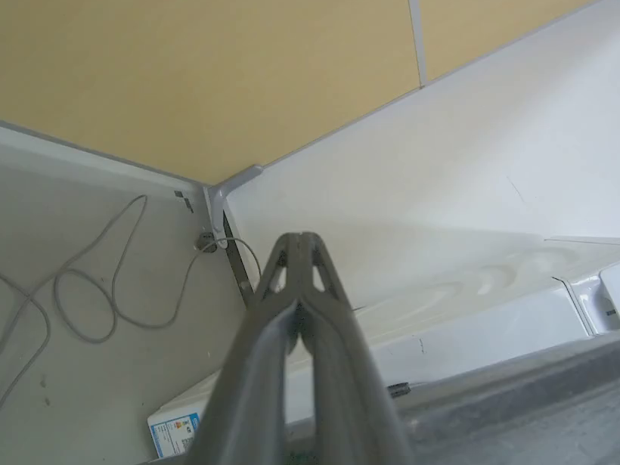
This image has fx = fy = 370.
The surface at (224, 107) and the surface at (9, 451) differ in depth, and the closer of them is the surface at (9, 451).
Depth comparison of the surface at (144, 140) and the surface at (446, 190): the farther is the surface at (446, 190).
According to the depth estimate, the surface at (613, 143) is 86.9 cm from the camera.
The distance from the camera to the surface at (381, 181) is 108.7 cm.
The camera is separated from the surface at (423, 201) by 104.4 cm.
